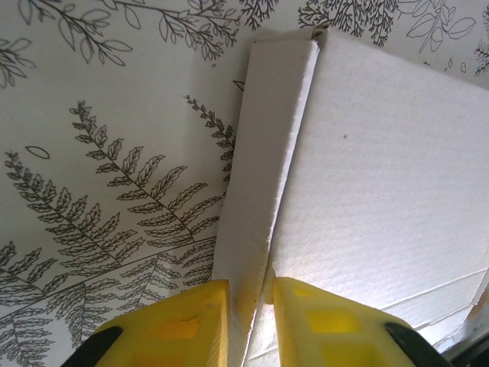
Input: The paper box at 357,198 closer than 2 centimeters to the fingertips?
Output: no
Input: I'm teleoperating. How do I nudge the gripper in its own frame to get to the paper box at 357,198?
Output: right by 3.5 centimeters, up by 2.4 centimeters, forward by 1.8 centimeters
